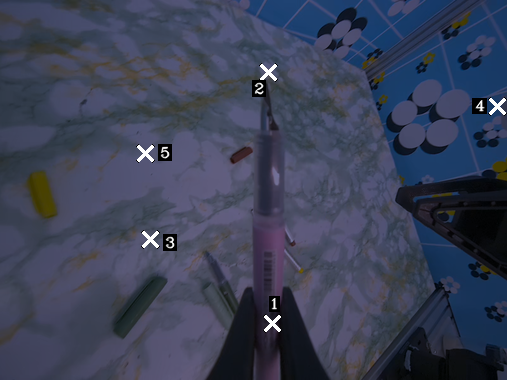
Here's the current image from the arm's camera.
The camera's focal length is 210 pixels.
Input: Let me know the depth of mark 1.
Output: 82mm
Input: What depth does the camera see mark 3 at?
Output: 258mm
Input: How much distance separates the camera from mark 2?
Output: 436mm
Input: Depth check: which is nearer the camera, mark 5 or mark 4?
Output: mark 5
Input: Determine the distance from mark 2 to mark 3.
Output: 369mm
